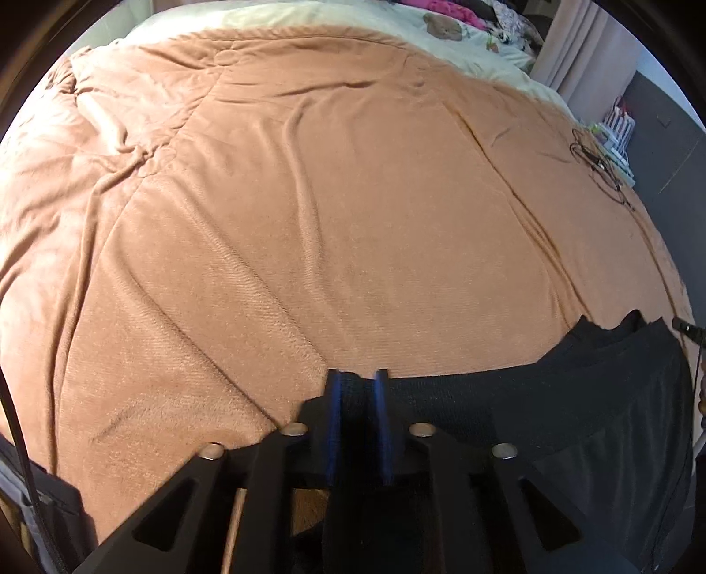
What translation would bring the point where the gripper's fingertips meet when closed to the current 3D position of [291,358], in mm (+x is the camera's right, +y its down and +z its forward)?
(-32, -8, 2)

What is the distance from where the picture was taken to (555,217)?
0.786 feet

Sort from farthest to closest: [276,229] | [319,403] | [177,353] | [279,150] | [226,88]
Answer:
[226,88] → [279,150] → [276,229] → [177,353] → [319,403]

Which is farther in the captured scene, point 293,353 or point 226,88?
point 226,88

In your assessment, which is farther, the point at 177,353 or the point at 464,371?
the point at 464,371

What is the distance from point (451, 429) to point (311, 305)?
3.86 inches

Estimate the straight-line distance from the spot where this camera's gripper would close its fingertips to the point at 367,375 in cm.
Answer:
0.8

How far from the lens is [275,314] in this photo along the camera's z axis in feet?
0.47

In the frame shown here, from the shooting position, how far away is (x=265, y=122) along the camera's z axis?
0.763ft

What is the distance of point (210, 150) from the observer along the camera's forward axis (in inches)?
7.99

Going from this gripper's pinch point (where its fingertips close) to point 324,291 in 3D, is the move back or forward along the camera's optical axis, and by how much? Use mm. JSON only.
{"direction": "forward", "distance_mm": 23}

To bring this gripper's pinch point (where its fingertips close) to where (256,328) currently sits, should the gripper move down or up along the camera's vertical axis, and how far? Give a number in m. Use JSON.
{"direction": "up", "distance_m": 0.023}

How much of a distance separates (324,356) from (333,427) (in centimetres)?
5.8

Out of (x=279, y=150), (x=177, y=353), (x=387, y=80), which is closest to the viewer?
(x=177, y=353)

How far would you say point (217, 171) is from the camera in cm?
18.9

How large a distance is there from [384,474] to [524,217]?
267mm

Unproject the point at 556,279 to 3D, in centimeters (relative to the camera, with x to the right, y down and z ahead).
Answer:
(18.1, -2.3, 19.6)

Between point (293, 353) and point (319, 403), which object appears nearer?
point (319, 403)

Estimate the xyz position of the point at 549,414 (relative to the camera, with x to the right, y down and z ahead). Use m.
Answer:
(0.113, 0.064, 0.119)

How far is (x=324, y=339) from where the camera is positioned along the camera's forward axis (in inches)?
5.54

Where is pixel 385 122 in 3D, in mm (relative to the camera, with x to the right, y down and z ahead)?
(35, -211, 263)

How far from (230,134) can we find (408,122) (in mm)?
205

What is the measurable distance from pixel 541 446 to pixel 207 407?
0.586 feet

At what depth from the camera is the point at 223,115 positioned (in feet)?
0.78

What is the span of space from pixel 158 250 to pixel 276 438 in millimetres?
155

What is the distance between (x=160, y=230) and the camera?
155 mm

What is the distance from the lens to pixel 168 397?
109 millimetres
